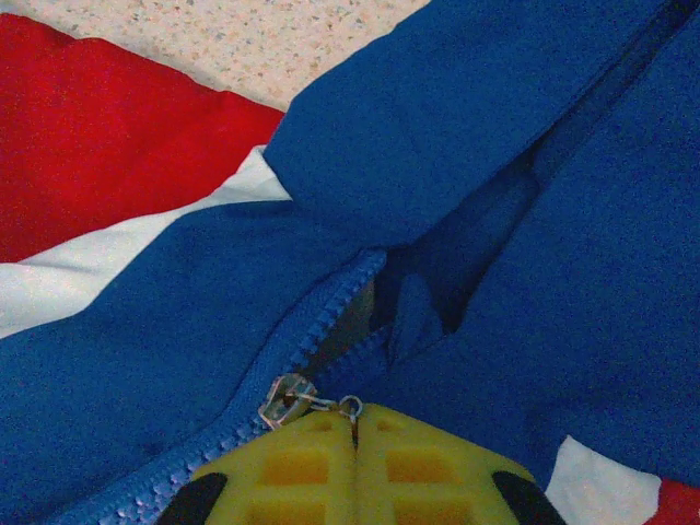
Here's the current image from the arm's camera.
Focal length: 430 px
How much distance separates the camera from the spot at pixel (14, 230)? Report lengths in cm.
=> 16.3 cm.
How much distance separates the camera from the spot at pixel (211, 36)? Report lengths in cm.
=> 19.7 cm.
How much distance separates the camera from the spot at pixel (340, 188)? Report lengths in cm.
=> 13.7 cm.
How much distance separates the camera from the spot at pixel (36, 312)? Report lengths in cm.
=> 14.4 cm.
How much distance separates the camera from the spot at pixel (397, 211)? Report lengths in cm.
=> 13.8 cm.
How much distance separates the camera from the spot at pixel (221, 89)? Report lengths in cm.
=> 19.1 cm.
From the camera's point of view, is the spot at pixel (413, 409) more than 30 cm away? Reply YES or NO.
=> NO
So how far is the spot at pixel (221, 89) from the spot at pixel (340, 188)? Report lengths in cm.
=> Roughly 9.5 cm.
